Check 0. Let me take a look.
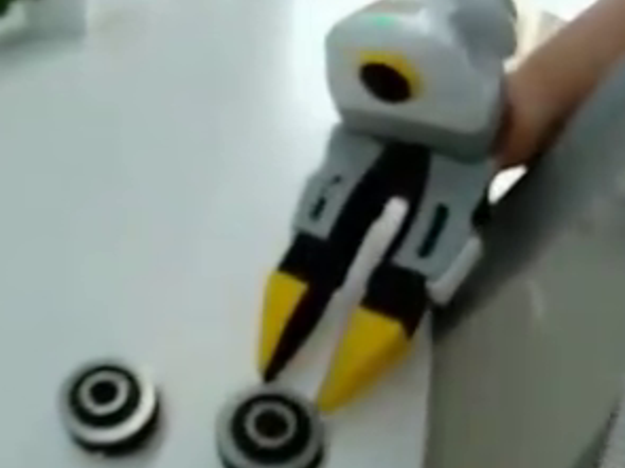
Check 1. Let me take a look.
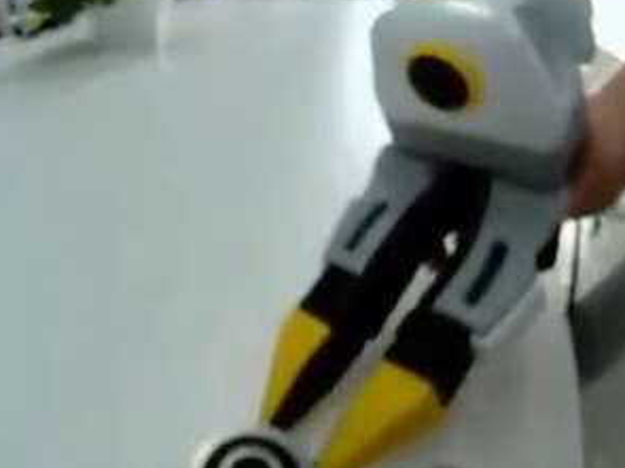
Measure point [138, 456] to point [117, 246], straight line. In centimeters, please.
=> 13.5 cm
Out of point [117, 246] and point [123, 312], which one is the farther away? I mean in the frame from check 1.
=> Point [117, 246]
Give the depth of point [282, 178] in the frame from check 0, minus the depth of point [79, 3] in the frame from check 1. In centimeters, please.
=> -24.5 cm
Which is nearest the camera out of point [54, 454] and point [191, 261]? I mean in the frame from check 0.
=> Point [54, 454]
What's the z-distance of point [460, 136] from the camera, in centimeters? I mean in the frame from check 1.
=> 15.4 cm
